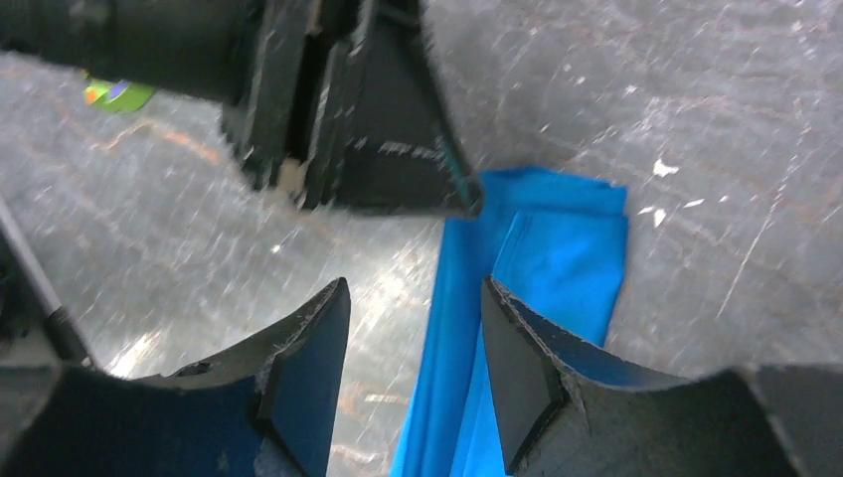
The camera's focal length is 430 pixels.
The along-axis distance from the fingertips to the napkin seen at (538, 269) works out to 2 in.
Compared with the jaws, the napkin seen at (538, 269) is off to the right.
